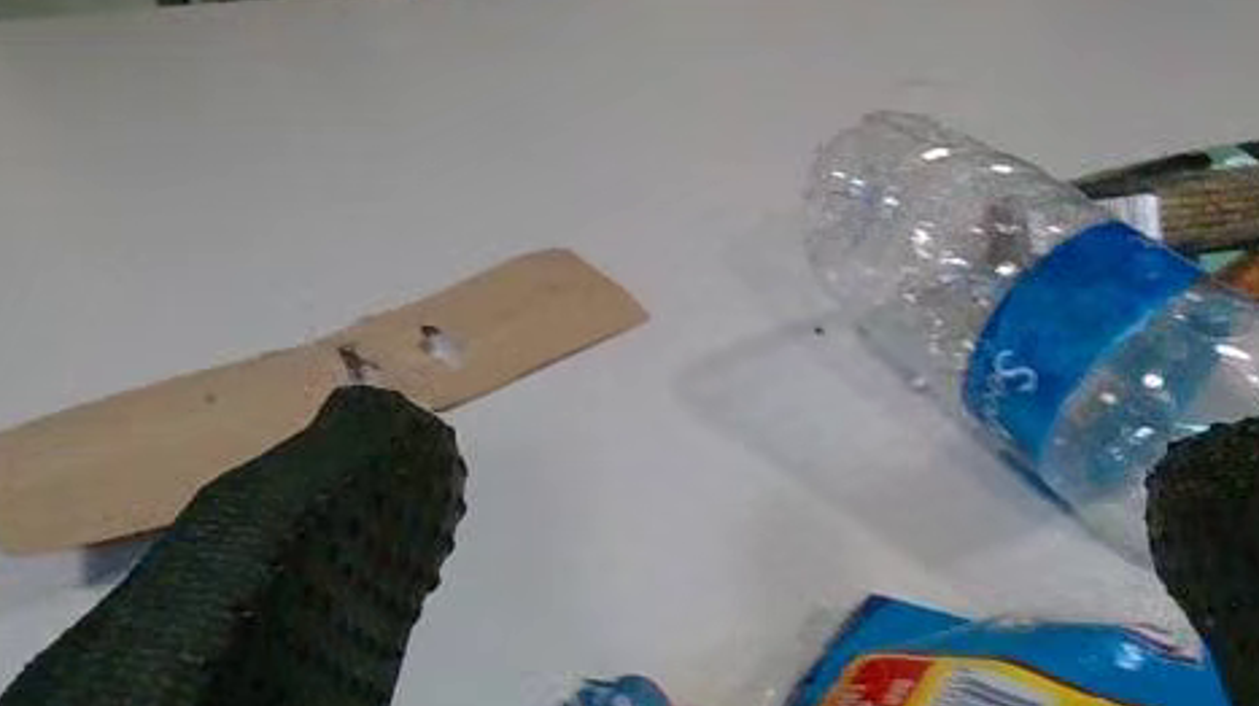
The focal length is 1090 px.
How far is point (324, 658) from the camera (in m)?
0.073
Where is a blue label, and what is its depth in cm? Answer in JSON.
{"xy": [1109, 276], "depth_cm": 19.7}
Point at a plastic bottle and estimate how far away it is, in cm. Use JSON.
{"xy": [1025, 308], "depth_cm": 20.0}
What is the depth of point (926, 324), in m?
0.224
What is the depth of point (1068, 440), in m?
0.197
